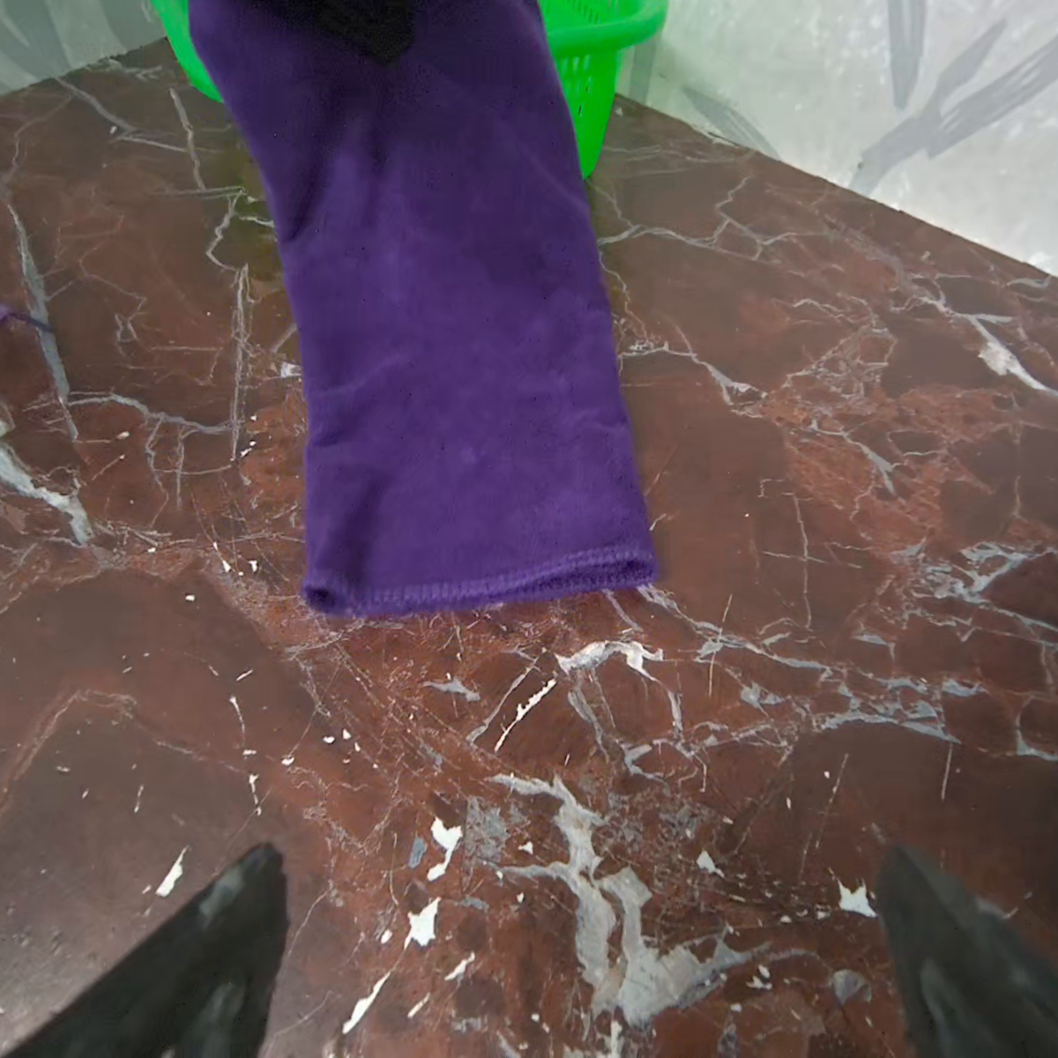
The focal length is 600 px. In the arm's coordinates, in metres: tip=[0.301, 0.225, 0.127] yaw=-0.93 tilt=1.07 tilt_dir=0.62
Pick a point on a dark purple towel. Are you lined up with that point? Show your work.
Dark purple towel: pixel (471, 479)
Where the gripper would land if lowered straight down: (555, 926)
Error right in the picture ≈ -0.040 m
Error up in the picture ≈ 0.156 m
Picture right, in the arm's axes = (cos(yaw), sin(yaw)) = (cos(-0.93), sin(-0.93)) = (0.598, -0.802)
Picture up, in the arm's axes = (-sin(yaw), cos(yaw)) = (0.802, 0.598)
Move = error right × picture right + error up × picture up = -0.040 × (0.598, -0.802) + 0.156 × (0.802, 0.598) = (0.101, 0.125) m
New position = tip + move = (0.301, 0.225) + (0.101, 0.125) = (0.402, 0.350) m
Length of the move = √(0.101² + 0.125²) = 0.161 m
Lined up (within 0.02 m)? 0.161 ≥ 0.02, so no
